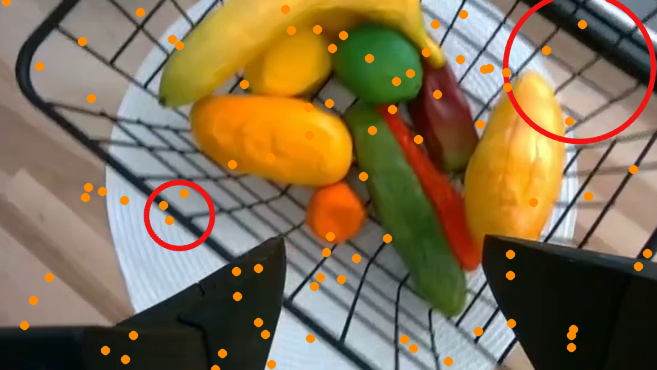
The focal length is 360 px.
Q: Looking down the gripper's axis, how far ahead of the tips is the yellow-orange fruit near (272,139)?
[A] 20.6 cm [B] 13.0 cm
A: B
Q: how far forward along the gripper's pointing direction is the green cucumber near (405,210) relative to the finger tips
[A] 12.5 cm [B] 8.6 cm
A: A
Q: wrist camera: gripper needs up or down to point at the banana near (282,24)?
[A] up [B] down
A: A
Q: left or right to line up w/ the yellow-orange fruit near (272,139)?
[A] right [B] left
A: B
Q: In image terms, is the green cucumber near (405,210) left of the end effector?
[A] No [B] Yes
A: A
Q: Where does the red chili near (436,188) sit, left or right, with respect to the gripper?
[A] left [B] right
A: B
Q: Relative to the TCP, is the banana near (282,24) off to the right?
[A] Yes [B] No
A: B
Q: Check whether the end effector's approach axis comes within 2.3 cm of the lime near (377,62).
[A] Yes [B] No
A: B
